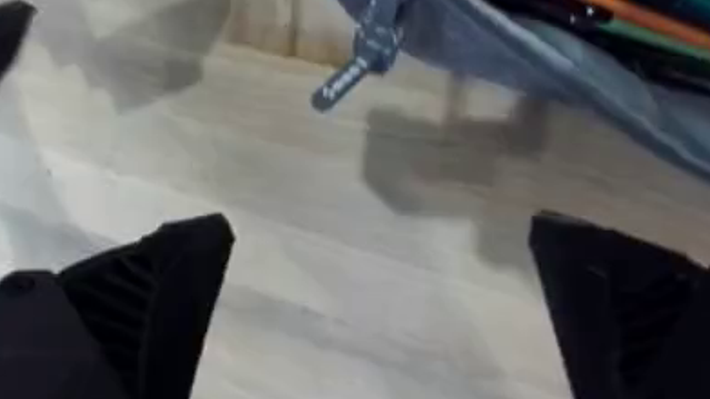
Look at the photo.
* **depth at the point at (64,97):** 41 centimetres
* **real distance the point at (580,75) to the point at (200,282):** 13 centimetres
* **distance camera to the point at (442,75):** 32 centimetres
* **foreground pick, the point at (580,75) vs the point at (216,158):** the point at (580,75)
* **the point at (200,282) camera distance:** 17 centimetres
